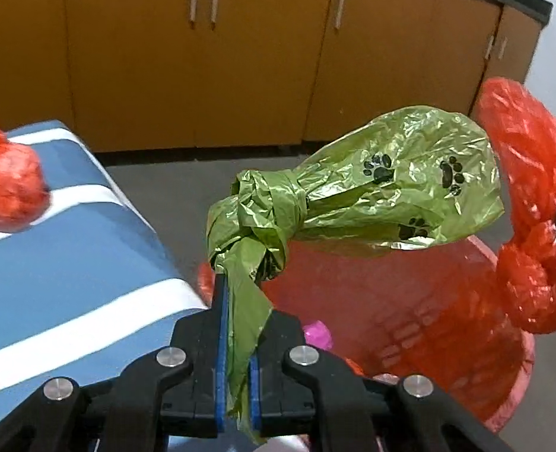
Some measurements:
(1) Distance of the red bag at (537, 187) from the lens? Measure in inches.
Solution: Roughly 6.9 in.
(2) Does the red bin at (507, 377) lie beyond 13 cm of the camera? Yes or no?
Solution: Yes.
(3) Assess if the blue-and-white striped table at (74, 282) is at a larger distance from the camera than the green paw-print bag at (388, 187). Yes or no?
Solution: Yes.
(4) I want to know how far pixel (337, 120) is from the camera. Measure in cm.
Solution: Roughly 124.5 cm.
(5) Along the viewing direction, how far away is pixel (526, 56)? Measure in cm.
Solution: Roughly 126.9 cm.
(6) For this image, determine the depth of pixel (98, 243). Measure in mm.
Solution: Roughly 256 mm.
